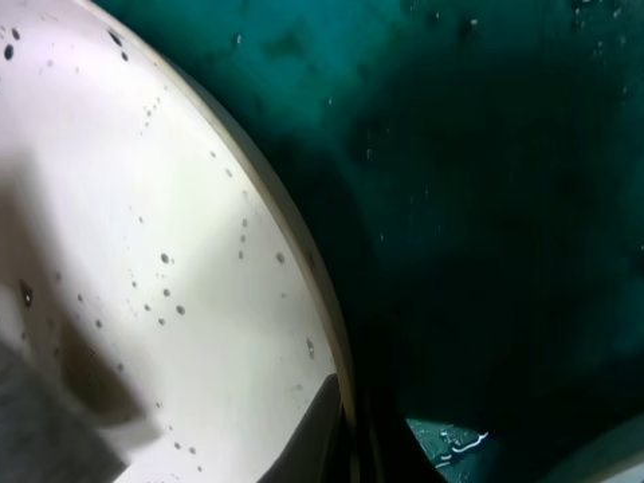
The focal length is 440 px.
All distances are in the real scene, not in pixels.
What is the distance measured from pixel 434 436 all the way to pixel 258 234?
0.060 metres

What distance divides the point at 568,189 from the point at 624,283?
0.020 meters

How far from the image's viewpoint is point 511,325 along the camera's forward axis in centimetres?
8.2

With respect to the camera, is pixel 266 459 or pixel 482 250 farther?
pixel 266 459

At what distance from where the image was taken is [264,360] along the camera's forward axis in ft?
0.354

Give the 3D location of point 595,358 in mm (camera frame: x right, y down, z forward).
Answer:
(51, 22, 78)

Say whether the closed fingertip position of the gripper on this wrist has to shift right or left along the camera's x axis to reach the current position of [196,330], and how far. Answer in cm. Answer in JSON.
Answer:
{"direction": "left", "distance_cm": 3.9}

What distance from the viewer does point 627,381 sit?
0.252 ft

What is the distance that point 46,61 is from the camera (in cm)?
11.0

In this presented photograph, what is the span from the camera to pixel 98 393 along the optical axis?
140 mm

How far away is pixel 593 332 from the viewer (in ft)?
0.252

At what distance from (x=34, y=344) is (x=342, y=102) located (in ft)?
0.426

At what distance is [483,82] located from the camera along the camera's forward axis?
0.238 ft

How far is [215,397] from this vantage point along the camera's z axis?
0.119 m

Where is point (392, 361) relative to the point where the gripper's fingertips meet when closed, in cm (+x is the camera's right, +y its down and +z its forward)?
(0.9, -0.8, 0.1)

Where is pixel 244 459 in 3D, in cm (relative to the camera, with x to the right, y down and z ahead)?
(-2.1, 5.9, 12.0)

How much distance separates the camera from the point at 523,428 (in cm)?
8.6

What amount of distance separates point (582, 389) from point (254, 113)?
0.086 metres

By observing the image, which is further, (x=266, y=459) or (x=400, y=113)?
(x=266, y=459)

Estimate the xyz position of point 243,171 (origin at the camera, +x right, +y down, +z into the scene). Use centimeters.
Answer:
(-1.7, -1.5, 9.5)

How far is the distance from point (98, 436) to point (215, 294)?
0.072m

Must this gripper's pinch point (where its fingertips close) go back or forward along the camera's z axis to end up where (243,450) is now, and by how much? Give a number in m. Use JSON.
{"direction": "forward", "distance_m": 0.025}

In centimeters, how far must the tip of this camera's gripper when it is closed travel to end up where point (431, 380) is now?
1.8

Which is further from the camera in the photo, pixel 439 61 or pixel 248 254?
pixel 248 254

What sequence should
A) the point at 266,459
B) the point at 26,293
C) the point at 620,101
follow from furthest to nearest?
the point at 26,293, the point at 266,459, the point at 620,101

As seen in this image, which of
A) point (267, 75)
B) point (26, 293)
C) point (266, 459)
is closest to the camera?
point (267, 75)
